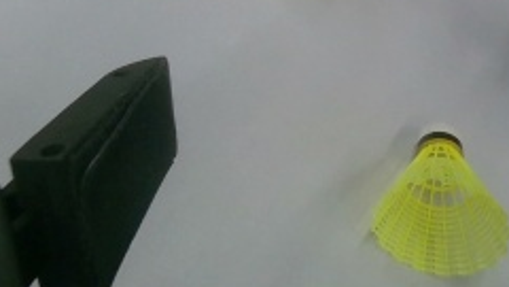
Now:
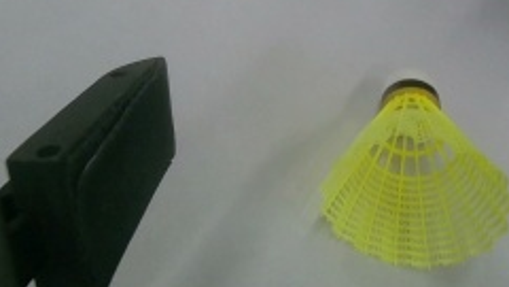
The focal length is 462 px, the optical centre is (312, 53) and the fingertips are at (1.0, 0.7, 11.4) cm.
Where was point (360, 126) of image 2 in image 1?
[400, 164]
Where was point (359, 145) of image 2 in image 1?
[399, 180]
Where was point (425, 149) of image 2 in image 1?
[449, 187]
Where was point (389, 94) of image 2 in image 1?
[424, 142]
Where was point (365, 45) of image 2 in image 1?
[406, 99]
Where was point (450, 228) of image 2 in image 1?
[465, 248]
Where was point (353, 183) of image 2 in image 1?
[394, 209]
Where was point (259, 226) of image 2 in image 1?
[324, 236]
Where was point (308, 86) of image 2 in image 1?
[361, 130]
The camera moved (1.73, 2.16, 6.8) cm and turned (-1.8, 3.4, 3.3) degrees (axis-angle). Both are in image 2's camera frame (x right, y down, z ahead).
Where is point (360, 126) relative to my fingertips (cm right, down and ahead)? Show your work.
Match in image 1: (400, 164)
Lens distortion: small
Corrected for the turn = (400, 164) rotated by (1.8, -3.4, -3.3) degrees = (377, 143)
Disparity in x = 377 - 360 = 17 px
Pixels from centre = 377 - 312 = 65 px
Depth = (focal length × move right - pixels from centre × move ahead) / disparity = (462 × 1.73 - 65 × 6.8) / 17 = (799.26 - 442) / 17 = 357.26 / 17 = 21.0 cm
Right of the camera = (x - centre x) × depth / focal length = (360 - 312) × 21.0 / 462 = 2.2 cm
Down from the camera = (y - centre y) × depth / focal length = (126 - 53) × 21.0 / 462 = 3.3 cm
Offset = (right, down, depth) - fingertips = (2.2, 3.3, 21.0) - (1.0, 0.7, 11.4) = (1.2, 2.6, 9.6) cm
Between the fingers? no
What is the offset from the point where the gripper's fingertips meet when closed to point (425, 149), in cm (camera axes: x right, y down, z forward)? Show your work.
Match in image 1: (449, 187)
Lens distortion: small
Corrected for the turn = (449, 187) rotated by (1.8, -3.4, -3.3) degrees = (426, 162)
Disparity in y = 162 - 149 = 13 px
Pixels from centre = 162 - 53 = 109 px
Depth = (focal length × move down - pixels from centre × move ahead) / disparity = (462 × 2.16 - 109 × 6.8) / 13 = (997.92 - 741.2) / 13 = 256.72 / 13 = 19.7 cm
Right of the camera = (x - centre x) × depth / focal length = (425 - 312) × 19.7 / 462 = 4.8 cm
Down from the camera = (y - centre y) × depth / focal length = (149 - 53) × 19.7 / 462 = 4.1 cm
Offset = (right, down, depth) - fingertips = (4.8, 4.1, 19.7) - (1.0, 0.7, 11.4) = (3.8, 3.4, 8.3) cm
Between the fingers? no
